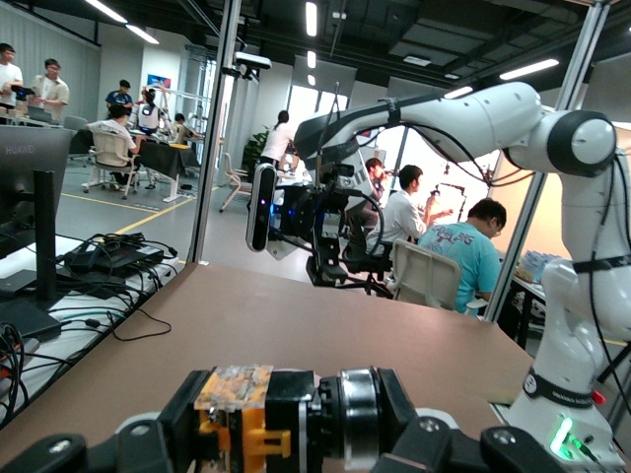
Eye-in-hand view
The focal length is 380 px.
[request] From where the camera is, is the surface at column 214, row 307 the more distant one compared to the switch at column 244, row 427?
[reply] Yes.
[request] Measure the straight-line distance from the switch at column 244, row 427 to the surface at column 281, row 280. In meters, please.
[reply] 1.423 m.
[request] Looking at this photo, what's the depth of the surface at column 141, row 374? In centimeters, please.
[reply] 79.5 cm.
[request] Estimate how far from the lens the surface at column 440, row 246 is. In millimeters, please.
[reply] 2536 mm.
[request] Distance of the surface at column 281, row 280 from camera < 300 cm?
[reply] Yes.
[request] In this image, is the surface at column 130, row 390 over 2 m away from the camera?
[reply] No.
